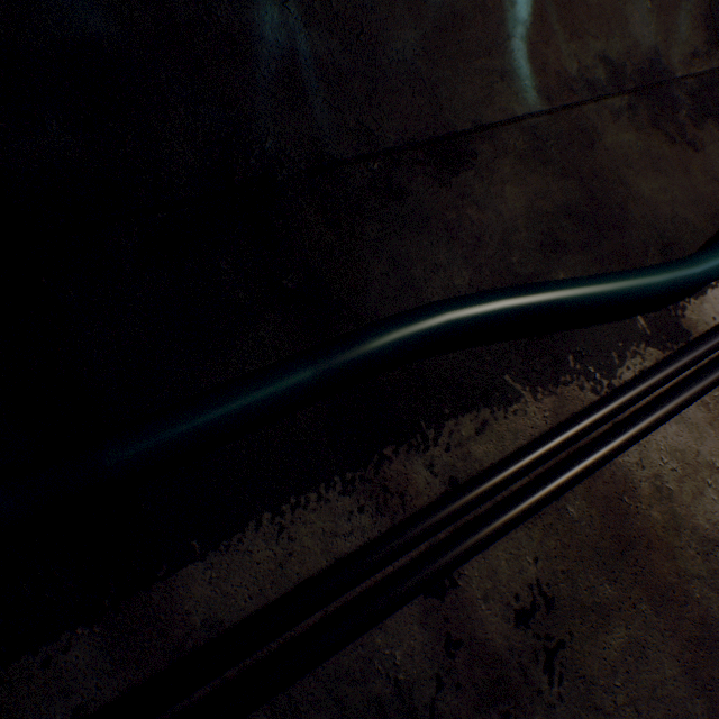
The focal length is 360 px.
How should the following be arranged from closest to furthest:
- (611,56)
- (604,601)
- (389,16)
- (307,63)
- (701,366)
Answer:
1. (604,601)
2. (307,63)
3. (389,16)
4. (701,366)
5. (611,56)

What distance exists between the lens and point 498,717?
894mm

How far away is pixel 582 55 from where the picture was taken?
1.55m

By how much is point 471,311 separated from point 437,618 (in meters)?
0.83

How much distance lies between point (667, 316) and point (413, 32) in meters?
1.42

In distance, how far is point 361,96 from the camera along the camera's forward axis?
1.22 metres

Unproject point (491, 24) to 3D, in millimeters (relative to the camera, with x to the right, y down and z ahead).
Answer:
(510, -1294, 1388)

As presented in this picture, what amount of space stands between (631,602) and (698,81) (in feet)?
7.82

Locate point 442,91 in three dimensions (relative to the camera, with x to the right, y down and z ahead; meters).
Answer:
(0.30, -0.99, 1.32)

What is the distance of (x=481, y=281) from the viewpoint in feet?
4.09

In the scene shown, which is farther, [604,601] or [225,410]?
[604,601]

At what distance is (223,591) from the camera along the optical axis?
855 mm

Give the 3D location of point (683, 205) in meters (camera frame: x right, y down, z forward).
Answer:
(1.43, -0.68, 1.58)

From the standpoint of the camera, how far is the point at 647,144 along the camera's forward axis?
1.61m

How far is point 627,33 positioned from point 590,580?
2.28 metres

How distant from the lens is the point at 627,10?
163cm

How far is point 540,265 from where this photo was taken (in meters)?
1.32

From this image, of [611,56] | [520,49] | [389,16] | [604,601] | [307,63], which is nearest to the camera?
[604,601]

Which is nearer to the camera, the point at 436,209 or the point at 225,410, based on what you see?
the point at 225,410

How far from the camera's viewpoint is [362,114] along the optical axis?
122 centimetres

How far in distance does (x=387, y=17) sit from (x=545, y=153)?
770 millimetres

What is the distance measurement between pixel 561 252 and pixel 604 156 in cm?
56

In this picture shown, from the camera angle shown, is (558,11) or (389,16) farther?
(558,11)
